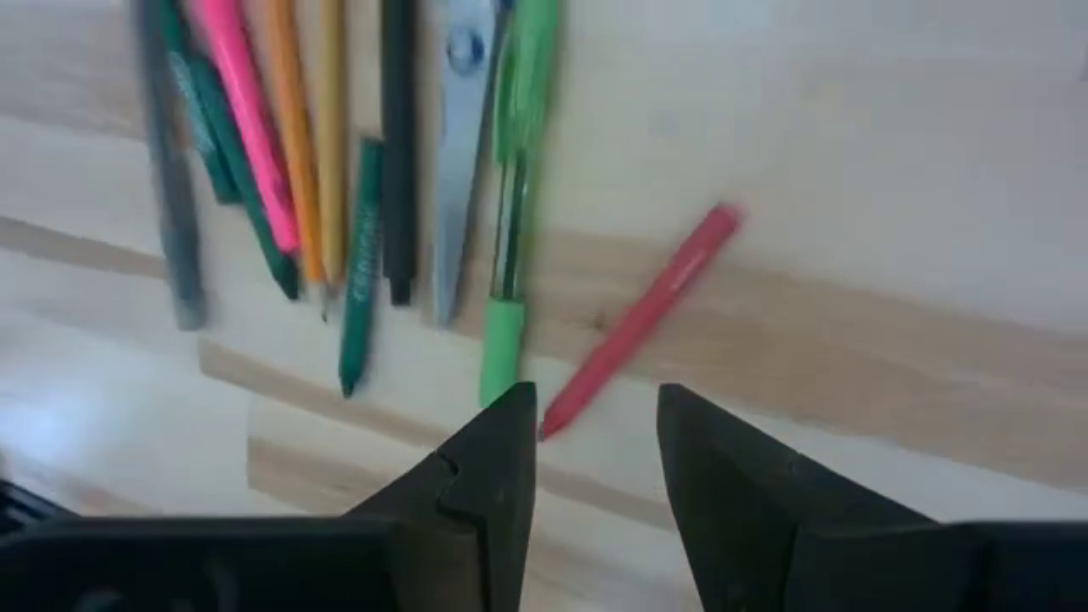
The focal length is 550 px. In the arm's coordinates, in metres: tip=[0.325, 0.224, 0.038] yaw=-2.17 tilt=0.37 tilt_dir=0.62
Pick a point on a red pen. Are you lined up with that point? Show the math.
Red pen: pixel (638, 318)
Where the gripper would land: (643, 337)
Gap right in the image ≈ -0.003 m
Gap up in the image ≈ 0.006 m
Image right, in the arm's axes = (cos(yaw), sin(yaw)) = (cos(-2.17), sin(-2.17)) = (-0.564, -0.826)
Image up, in the arm's axes = (-sin(yaw), cos(yaw)) = (0.826, -0.564)
Move = gap right × image right + gap up × image up = -0.003 × (-0.564, -0.826) + 0.006 × (0.826, -0.564) = (0.007, -0.001) m
Target = tip + move = (0.325, 0.224) + (0.007, -0.001) = (0.332, 0.223) m
Length of the move = √(0.007² + (-0.001)²) = 0.007 m
Lined up (within 0.02 m)? 0.007 < 0.02, so yes
